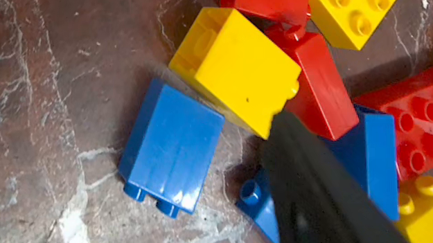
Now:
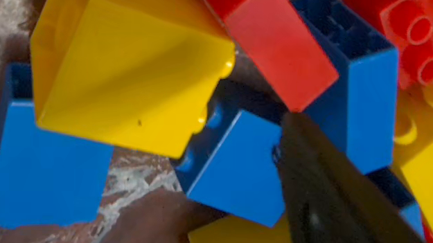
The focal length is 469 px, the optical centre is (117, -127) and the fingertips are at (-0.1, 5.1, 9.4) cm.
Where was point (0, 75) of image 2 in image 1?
[145, 84]
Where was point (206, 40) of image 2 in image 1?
[285, 59]
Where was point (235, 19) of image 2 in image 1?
[300, 51]
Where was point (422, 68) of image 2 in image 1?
[411, 157]
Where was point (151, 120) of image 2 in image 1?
[253, 99]
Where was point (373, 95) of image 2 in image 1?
[381, 150]
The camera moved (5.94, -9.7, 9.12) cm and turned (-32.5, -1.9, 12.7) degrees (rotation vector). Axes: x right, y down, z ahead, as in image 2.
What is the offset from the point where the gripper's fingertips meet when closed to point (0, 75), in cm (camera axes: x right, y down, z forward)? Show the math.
In image 1: (145, 84)
Lens distortion: small
Without the rotation = (145, 84) rotated by (32.5, 1.9, -12.7) degrees = (172, -205)
Shift in y = -205 - 75 = -280 px
Pixels from centre = -205 - (-127) = -78 px
Depth = (focal length * move down - pixels from centre * move ahead) / shift = (469 * (-9.7) - (-78) * 9.12) / (-280) = (-4549.3 - (-711.36)) / (-280) = -3837.94 / (-280) = 13.7 cm
Right of the camera ≈ -3.4 cm
Down from the camera ≈ 5.5 cm
From the fingertips = (right, down, depth) - fingertips = (-3.4, 5.5, 13.7) - (-0.1, 5.1, 9.4) = (-3.3, 0.4, 4.3) cm
Between the fingers? no
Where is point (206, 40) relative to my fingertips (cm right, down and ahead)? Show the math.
In image 1: (285, 59)
Lens distortion: small
Without the rotation = (285, 59) rotated by (32.5, 1.9, -12.7) degrees = (304, -257)
Shift in y = -257 - 40 = -297 px
Pixels from centre = -257 - (-127) = -130 px
Depth = (focal length * move down - pixels from centre * move ahead) / shift = (469 * (-9.7) - (-130) * 9.12) / (-297) = (-4549.3 - (-1185.6)) / (-297) = -3363.7 / (-297) = 11.3 cm
Right of the camera ≈ 2.2 cm
Down from the camera ≈ 3.8 cm
From the fingertips = (right, down, depth) - fingertips = (2.2, 3.8, 11.3) - (-0.1, 5.1, 9.4) = (2.3, -1.3, 1.9) cm
Between the fingers? no
